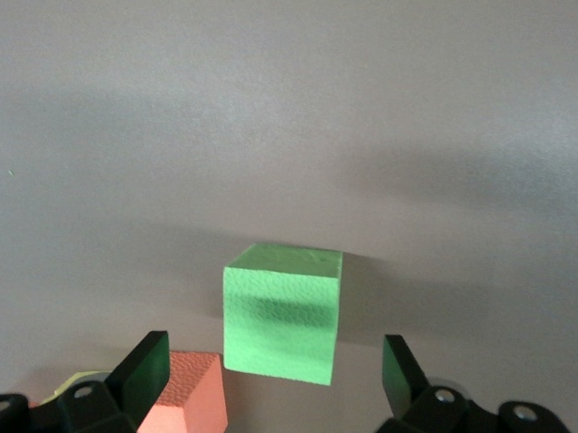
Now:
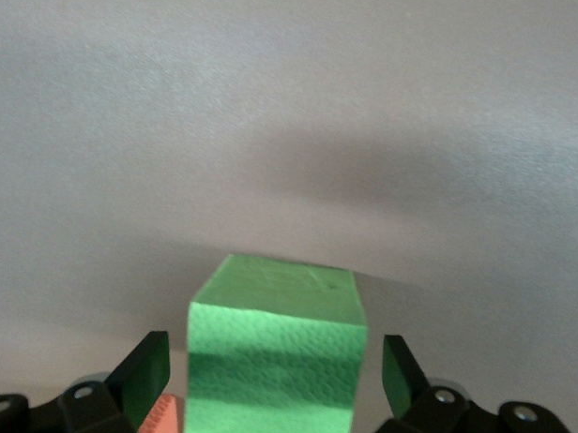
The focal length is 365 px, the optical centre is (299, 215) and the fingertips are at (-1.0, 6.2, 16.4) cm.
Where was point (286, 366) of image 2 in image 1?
[287, 308]
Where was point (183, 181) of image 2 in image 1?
[218, 192]
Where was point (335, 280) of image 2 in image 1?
[327, 256]
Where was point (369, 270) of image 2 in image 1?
[355, 251]
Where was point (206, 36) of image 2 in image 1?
[229, 92]
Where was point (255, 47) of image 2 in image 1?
[263, 97]
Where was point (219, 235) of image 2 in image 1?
[244, 230]
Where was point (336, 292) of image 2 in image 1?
[325, 263]
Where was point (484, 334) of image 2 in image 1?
[446, 297]
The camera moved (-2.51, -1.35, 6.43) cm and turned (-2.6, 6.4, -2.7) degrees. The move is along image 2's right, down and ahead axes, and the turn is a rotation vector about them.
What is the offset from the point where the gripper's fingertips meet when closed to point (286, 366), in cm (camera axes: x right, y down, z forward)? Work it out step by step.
In image 1: (287, 308)
Lens distortion: small
Corrected for the turn = (287, 308) rotated by (2.6, -6.4, 2.7) degrees = (242, 290)
Parallax in y = 290 − 366 = -76 px
Pixels from centre = 290 − 215 = 75 px
Depth = (focal length × move down − pixels from centre × move ahead) ÷ parallax = (365 × (-1.35) − 75 × 6.43) ÷ (-76) = (-492.75 − 482.25) ÷ (-76) = -975 ÷ (-76) = 12.8 cm
Right of the camera = (x − centre x) × depth ÷ focal length = (286 − 299) × 12.8 ÷ 365 = -0.5 cm
Down from the camera = (y − centre y) × depth ÷ focal length = (366 − 215) × 12.8 ÷ 365 = 5.3 cm
Offset = (right, down, depth) − fingertips = (-0.5, 5.3, 12.8) − (-1.0, 6.2, 16.4) = (0.5, -0.9, -3.6) cm
Between the fingers? maybe
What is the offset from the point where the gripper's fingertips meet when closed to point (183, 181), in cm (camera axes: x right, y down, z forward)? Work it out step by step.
In image 1: (218, 192)
Lens distortion: small
Corrected for the turn = (218, 192) rotated by (2.6, -6.4, 2.7) degrees = (175, 169)
Parallax in y = 169 − 181 = -12 px
Pixels from centre = 169 − 215 = -46 px
Depth = (focal length × move down − pixels from centre × move ahead) ÷ parallax = (365 × (-1.35) − (-46) × 6.43) ÷ (-12) = (-492.75 − (-295.78)) ÷ (-12) = -196.97 ÷ (-12) = 16.4 cm
Right of the camera = (x − centre x) × depth ÷ focal length = (183 − 299) × 16.4 ÷ 365 = -5.2 cm
Down from the camera = (y − centre y) × depth ÷ focal length = (181 − 215) × 16.4 ÷ 365 = -1.5 cm
Offset = (right, down, depth) − fingertips = (-5.2, -1.5, 16.4) − (-1.0, 6.2, 16.4) = (-4.2, -7.7, 0.0) cm
Between the fingers? no
